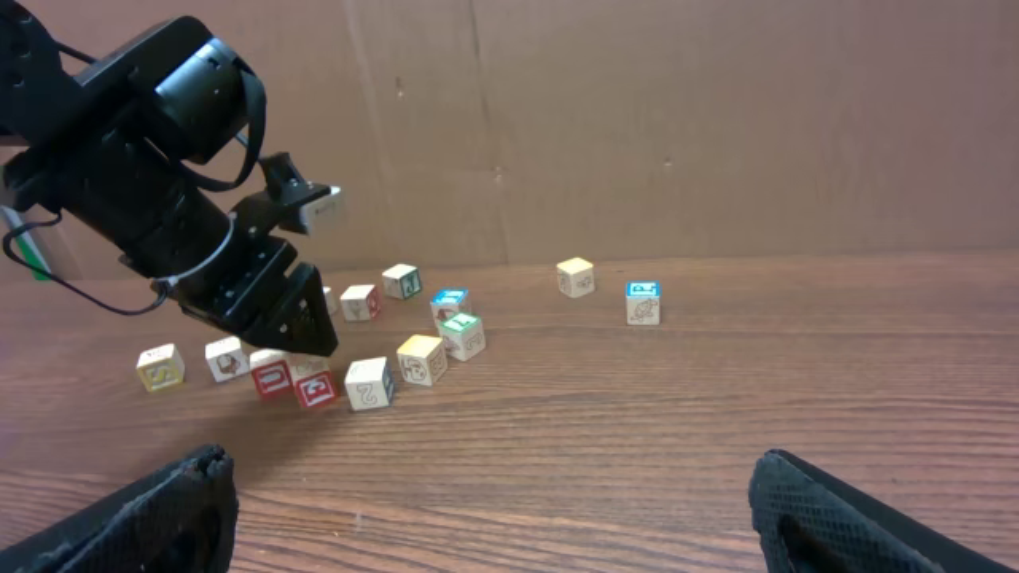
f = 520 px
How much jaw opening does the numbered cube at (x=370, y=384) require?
~36mm
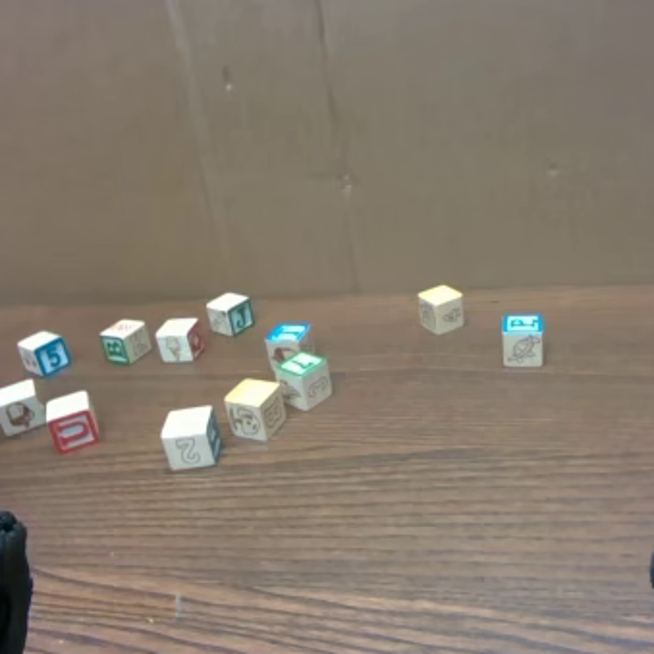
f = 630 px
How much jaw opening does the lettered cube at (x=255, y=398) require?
~41mm
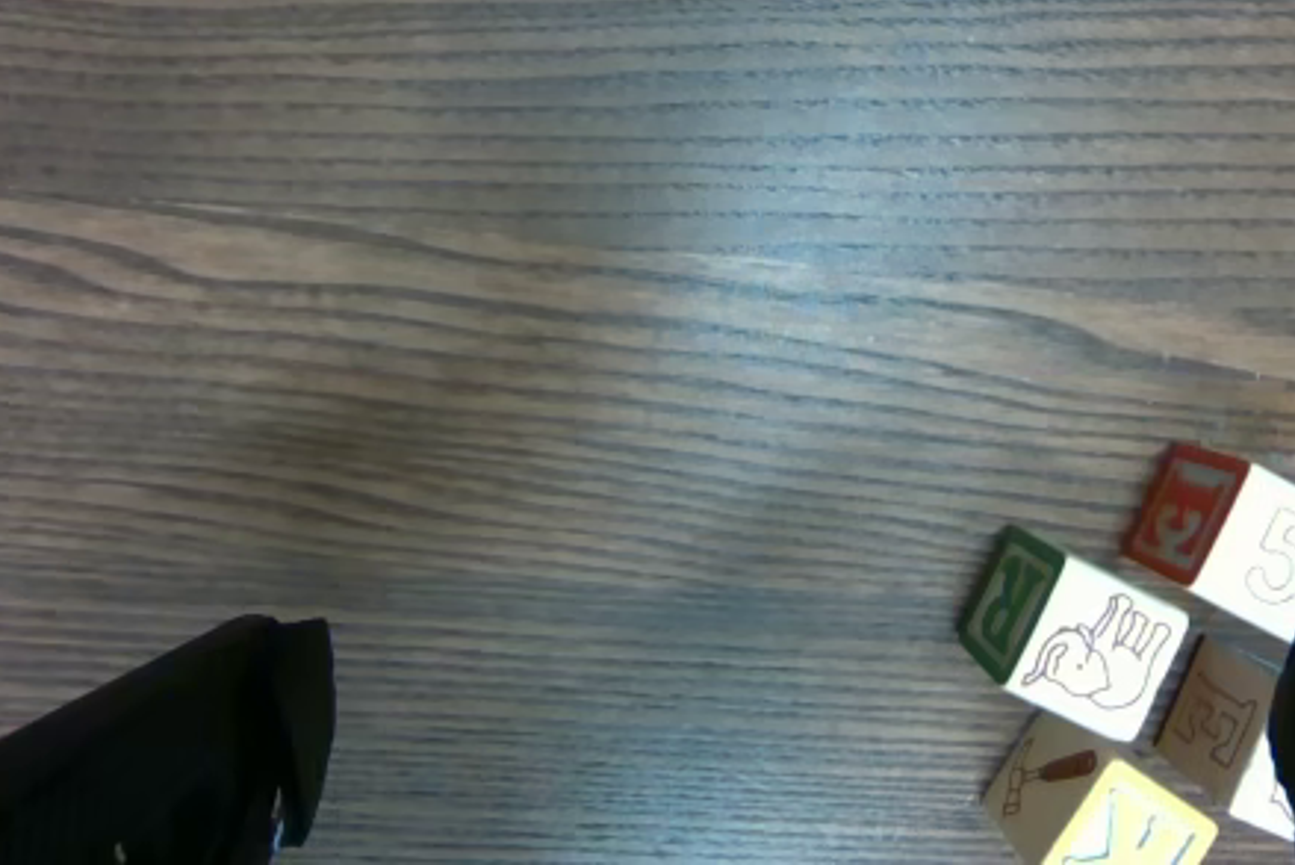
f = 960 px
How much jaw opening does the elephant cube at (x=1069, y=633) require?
~29mm
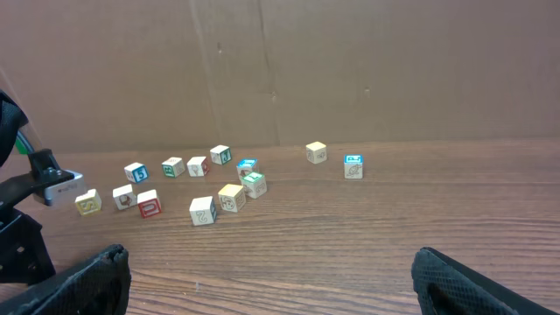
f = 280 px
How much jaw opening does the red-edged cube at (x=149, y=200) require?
~32mm
